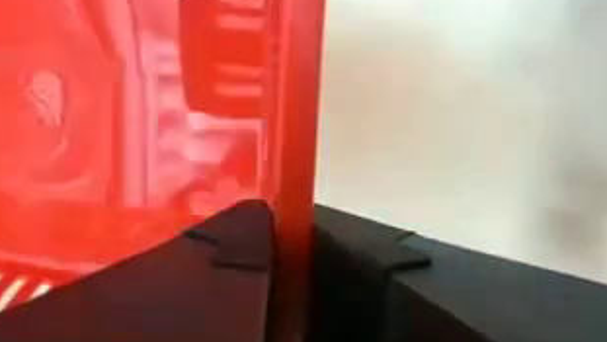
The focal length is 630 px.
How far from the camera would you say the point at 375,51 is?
0.31 m

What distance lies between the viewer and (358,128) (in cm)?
31.2

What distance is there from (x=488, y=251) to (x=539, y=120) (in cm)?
6.3

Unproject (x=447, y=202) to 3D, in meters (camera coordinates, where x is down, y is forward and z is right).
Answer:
(0.014, 0.308, 0.065)

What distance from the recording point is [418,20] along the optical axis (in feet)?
0.99

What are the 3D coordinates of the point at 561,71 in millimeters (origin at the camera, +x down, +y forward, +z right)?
(-45, 295, 112)

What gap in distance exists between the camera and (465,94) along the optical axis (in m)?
0.30

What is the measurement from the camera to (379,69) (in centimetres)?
30.8

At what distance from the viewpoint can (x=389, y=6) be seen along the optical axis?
30.4cm

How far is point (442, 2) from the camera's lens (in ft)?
0.98

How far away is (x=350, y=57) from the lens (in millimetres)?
309

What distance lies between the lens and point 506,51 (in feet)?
0.97

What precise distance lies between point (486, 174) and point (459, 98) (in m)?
0.04

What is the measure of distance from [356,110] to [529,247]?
0.324ft

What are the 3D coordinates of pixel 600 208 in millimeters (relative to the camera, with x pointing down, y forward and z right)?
(15, 297, 127)
